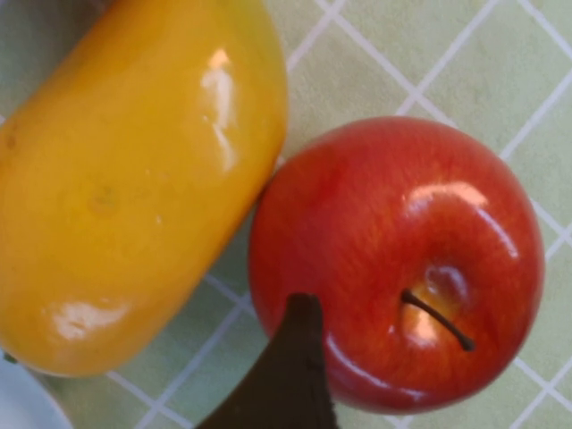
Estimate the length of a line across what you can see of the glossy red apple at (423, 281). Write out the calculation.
True size ≈ 7.8 cm
Opposite edges: (290, 159), (510, 362)
Apparent size = √((510 - 290)² + (362 - 159)²) = 299 px
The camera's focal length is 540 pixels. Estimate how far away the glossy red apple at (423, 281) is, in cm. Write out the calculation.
Depth = focal length · true size / apparent size = 540 · 7.8 / 299 = 14.1 cm
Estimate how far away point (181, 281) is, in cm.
14.1
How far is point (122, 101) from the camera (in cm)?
12.5
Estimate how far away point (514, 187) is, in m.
0.138
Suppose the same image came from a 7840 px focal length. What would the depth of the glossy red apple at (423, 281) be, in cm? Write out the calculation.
Depth = focal length · true size / apparent size = 7840 · 7.8 / 299 = 204.5 cm
